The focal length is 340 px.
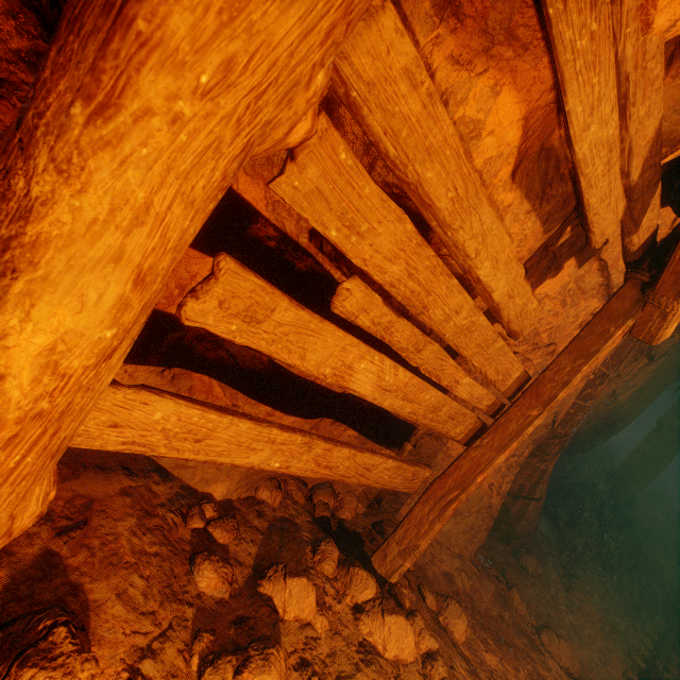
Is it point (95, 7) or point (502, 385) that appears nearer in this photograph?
point (95, 7)

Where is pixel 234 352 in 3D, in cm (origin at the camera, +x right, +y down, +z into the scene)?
(-65, 8, 209)

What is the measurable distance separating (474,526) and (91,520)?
378cm

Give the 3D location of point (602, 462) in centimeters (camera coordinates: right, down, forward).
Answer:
(709, 331, 917)

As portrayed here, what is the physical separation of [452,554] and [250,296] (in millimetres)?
3957

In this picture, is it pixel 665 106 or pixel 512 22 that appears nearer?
pixel 512 22

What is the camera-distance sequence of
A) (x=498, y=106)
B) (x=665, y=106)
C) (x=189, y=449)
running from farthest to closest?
(x=665, y=106) > (x=498, y=106) > (x=189, y=449)

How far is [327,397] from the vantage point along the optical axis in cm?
250

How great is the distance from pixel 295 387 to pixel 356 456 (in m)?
0.63

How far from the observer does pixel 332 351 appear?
1436 mm

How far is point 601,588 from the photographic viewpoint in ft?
16.5

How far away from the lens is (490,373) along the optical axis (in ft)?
7.36

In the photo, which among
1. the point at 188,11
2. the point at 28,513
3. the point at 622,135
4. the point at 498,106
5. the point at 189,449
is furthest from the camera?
the point at 622,135

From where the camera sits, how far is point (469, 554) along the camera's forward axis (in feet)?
12.8

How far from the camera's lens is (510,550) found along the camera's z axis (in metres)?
4.83

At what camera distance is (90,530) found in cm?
157

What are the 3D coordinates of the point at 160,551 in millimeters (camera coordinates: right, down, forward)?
(-949, 1124, 1803)

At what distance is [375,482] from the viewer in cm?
222

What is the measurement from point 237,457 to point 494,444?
6.05 ft

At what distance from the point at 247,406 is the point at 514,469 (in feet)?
11.6

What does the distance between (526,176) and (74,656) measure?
285 centimetres

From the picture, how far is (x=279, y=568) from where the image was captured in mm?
2121

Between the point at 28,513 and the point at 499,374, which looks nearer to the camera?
the point at 28,513
